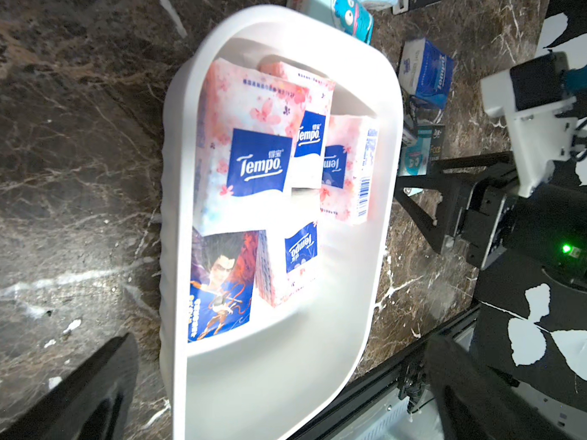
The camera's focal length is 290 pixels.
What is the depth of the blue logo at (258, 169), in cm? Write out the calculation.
Actual size ≈ 2.7 cm
Endpoints: (255, 193), (263, 133)
Apparent size = sqrt((263 - 255)^2 + (193 - 133)^2) = 61 px
Depth = focal length * actual size / apparent size = 290 * 2.7 / 61 = 12.8 cm
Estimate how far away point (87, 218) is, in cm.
15.1
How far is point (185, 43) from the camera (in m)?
0.164
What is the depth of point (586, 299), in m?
0.617
